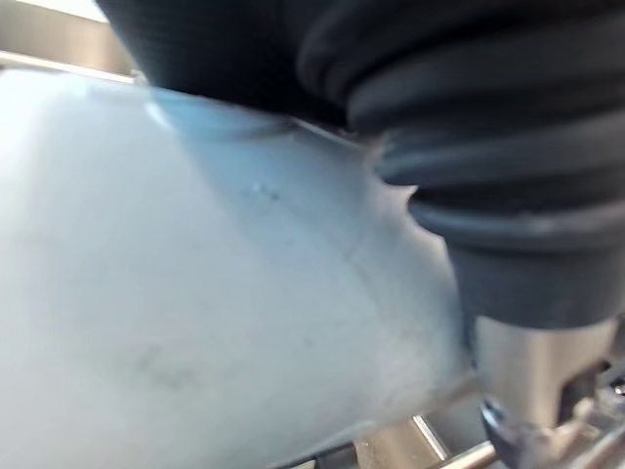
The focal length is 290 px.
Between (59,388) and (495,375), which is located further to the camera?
(495,375)

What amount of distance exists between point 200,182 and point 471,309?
0.196 feet

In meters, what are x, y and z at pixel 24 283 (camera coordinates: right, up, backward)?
(-0.044, -0.006, -0.043)

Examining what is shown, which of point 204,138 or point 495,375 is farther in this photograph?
point 495,375

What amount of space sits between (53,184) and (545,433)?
134 mm

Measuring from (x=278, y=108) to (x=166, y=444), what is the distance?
0.277 feet

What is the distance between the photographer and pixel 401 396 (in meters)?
0.065

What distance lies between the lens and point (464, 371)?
0.071 metres

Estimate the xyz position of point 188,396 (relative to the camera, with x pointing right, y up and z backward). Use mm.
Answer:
(-31, -35, -67)

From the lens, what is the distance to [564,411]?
0.076 m

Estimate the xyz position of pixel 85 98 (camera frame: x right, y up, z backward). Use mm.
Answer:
(-39, 24, -48)

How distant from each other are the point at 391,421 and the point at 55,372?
0.226 feet

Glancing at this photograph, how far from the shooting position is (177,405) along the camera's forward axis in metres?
0.067

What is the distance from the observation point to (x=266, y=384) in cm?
7.1

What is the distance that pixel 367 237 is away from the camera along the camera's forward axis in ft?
0.204

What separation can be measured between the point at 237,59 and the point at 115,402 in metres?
0.078

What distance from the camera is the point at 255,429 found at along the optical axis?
0.075 m

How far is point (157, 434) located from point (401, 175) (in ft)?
0.262

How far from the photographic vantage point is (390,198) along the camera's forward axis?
6.7 centimetres

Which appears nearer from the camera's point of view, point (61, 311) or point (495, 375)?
point (61, 311)

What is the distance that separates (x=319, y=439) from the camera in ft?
0.250
